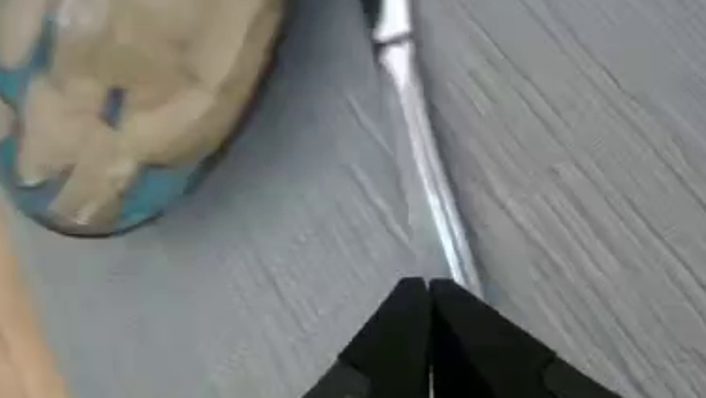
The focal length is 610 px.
Query: Checking: how far is the spot at pixel (607,100) from my camera right now? (Unit: centimetres) Roughly is fine.
Result: The camera's distance to the spot at pixel (607,100) comes out to 15 centimeters.
Query: Give me the depth of the spot at pixel (104,193). (Unit: centimetres) Roughly is fine.
Result: From the lens, the spot at pixel (104,193) is about 23 centimeters away.
Query: how about the spot at pixel (684,315), is it farther than 9.8 centimeters from the camera
Result: Yes
Query: what's the real distance the spot at pixel (582,270) to the spot at pixel (607,100)
(Unit: centimetres) Roughly is fine.
Result: The direct distance between the spot at pixel (582,270) and the spot at pixel (607,100) works out to 4 centimeters.
